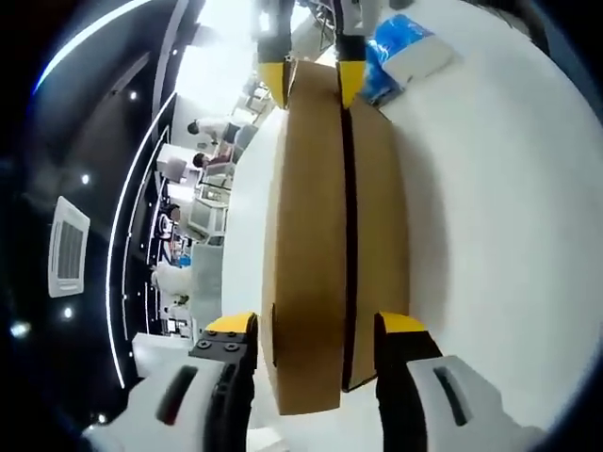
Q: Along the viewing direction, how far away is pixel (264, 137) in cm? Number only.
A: 70.3
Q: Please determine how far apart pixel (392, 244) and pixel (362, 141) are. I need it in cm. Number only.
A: 10.2
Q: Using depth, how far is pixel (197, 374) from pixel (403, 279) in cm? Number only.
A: 18.4
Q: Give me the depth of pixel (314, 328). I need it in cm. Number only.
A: 10.3
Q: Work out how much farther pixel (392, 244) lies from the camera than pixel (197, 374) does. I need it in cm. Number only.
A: 12.6
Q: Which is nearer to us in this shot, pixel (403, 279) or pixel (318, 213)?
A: pixel (318, 213)
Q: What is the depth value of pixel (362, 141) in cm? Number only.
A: 17.5
